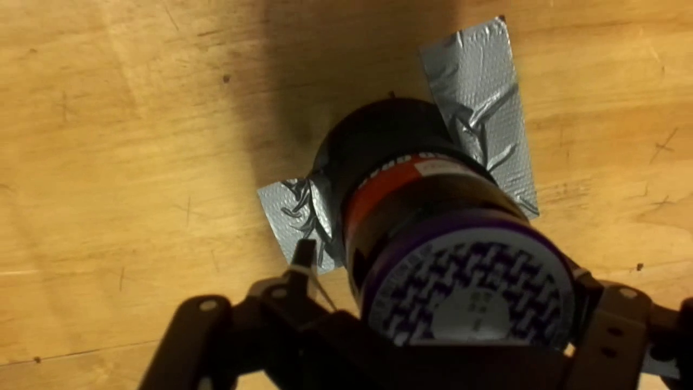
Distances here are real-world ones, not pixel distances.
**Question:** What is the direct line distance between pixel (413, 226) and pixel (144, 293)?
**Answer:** around 21.8 centimeters

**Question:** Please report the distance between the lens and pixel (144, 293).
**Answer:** around 26.3 centimeters

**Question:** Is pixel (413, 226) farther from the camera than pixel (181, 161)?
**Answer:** no

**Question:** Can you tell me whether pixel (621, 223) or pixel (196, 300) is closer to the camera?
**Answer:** pixel (196, 300)

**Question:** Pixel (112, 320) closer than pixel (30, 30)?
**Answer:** no

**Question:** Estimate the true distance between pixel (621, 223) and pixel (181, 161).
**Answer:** around 27.8 centimeters

